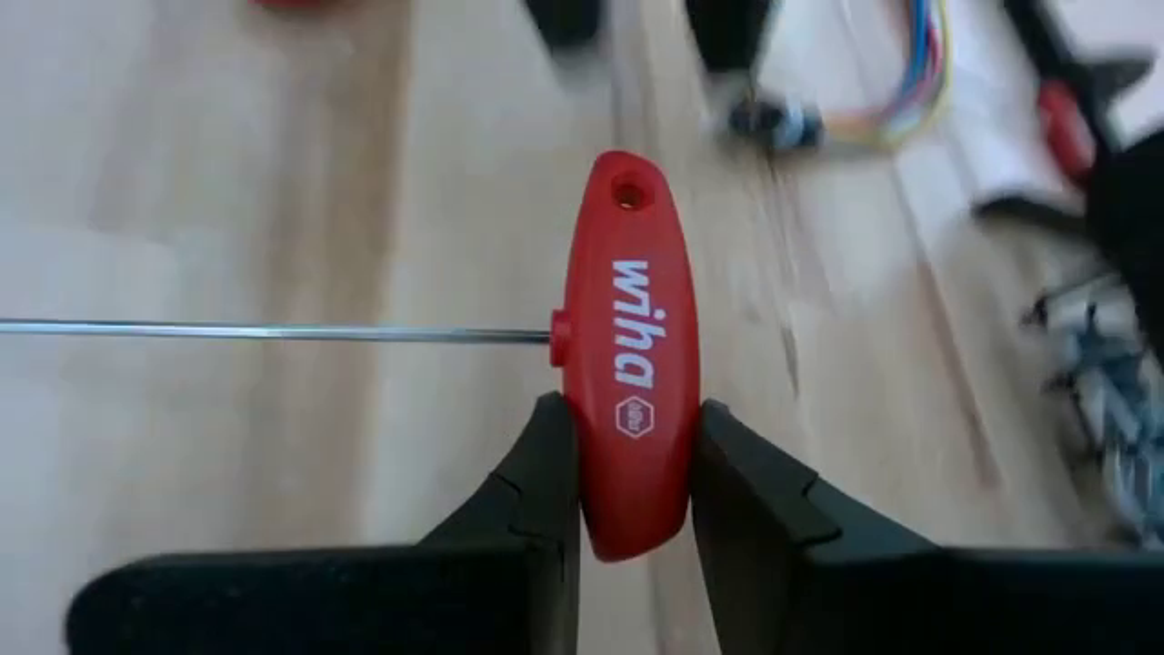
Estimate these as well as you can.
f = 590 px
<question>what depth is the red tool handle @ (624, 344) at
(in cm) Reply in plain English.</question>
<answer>The camera is separated from the red tool handle @ (624, 344) by 10.1 cm.</answer>
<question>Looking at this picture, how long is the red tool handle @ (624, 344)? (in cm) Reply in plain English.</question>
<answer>From one end to the other, the red tool handle @ (624, 344) is roughly 7.1 cm.</answer>
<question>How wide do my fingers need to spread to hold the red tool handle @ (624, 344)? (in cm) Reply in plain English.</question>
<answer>Side to side, the width of the red tool handle @ (624, 344) is about 2.6 cm.</answer>
